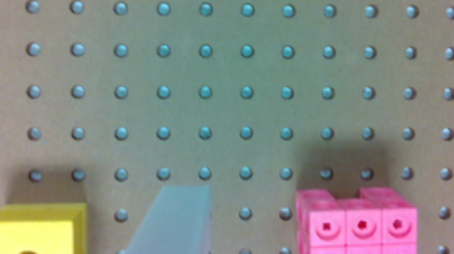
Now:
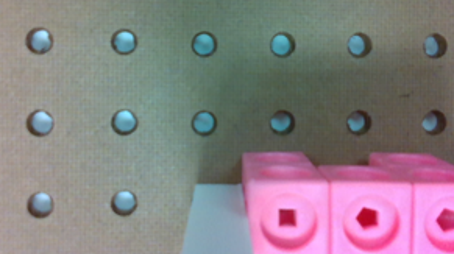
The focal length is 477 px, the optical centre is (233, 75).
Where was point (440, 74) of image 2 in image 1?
[411, 148]
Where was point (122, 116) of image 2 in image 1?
[244, 169]
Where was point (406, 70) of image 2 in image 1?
[392, 147]
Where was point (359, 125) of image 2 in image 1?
[367, 175]
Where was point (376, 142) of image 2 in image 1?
[376, 184]
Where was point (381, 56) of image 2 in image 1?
[379, 139]
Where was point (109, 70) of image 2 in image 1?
[238, 147]
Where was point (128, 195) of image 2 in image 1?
[247, 209]
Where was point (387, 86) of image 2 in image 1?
[382, 155]
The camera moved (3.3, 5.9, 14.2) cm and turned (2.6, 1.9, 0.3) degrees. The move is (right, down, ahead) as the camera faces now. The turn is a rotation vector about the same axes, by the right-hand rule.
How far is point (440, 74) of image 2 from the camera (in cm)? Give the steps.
Match in image 1: (411, 148)
Lens distortion: small
Without the rotation = (411, 148) rotated by (-2.6, -1.9, -0.3) degrees = (395, 168)
Disparity in y = 168 - 74 = 94 px
Pixels from centre = 168 - 75 = 93 px
Depth = (focal length * move down - pixels from centre * move ahead) / disparity = (477 * 5.9 - 93 * 14.2) / 94 = (2814.3 - 1320.6) / 94 = 1493.7 / 94 = 15.9 cm
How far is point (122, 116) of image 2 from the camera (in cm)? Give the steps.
Match in image 1: (244, 169)
Lens distortion: small
Without the rotation = (244, 169) rotated by (-2.6, -1.9, -0.3) degrees = (229, 192)
Disparity in x = 229 - 122 = 107 px
Pixels from centre = 229 - 233 = -4 px
Depth = (focal length * move right - pixels from centre * move ahead) / disparity = (477 * 3.3 - (-4) * 14.2) / 107 = (1574.1 - (-56.8)) / 107 = 1630.9 / 107 = 15.2 cm
